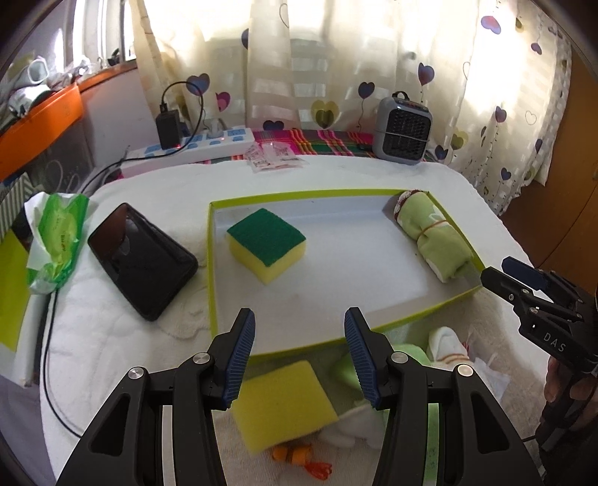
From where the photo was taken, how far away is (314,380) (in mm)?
124

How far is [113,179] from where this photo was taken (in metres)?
0.311

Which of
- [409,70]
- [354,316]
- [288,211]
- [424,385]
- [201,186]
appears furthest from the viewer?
[409,70]

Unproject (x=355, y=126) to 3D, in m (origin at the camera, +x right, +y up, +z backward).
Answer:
(0.136, 0.304, -0.480)

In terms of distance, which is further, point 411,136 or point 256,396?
point 411,136

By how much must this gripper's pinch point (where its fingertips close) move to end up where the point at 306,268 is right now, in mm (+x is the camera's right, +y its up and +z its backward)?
(7, 22, -82)

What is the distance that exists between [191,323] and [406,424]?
0.174 metres

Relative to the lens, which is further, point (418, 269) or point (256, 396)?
point (418, 269)

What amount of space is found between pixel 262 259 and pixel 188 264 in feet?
0.238

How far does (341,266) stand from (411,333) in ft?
0.304

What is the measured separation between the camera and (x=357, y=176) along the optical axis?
331 mm

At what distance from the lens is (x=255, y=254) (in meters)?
0.184

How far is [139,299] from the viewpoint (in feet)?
0.547

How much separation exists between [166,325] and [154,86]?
0.416 metres

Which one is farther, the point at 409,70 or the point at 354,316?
the point at 409,70

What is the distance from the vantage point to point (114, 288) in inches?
7.03

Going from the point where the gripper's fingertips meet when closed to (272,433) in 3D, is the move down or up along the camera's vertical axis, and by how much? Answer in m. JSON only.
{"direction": "down", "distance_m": 0.070}

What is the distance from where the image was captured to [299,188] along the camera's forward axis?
29.3 cm

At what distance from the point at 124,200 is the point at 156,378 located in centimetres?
29.4

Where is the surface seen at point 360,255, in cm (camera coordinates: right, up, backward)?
(6.3, -0.1, -22.8)

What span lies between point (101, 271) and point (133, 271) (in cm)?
6.0

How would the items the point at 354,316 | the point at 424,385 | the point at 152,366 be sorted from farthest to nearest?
1. the point at 152,366
2. the point at 354,316
3. the point at 424,385

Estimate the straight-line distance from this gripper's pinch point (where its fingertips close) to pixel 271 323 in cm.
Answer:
5.4

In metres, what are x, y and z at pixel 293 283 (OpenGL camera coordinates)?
(-0.004, -0.026, -0.201)

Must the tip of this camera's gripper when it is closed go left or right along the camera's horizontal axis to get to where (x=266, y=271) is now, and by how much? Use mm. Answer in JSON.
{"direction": "left", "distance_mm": 25}

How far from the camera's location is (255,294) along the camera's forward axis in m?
0.190

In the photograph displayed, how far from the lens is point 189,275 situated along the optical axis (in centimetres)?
19.1
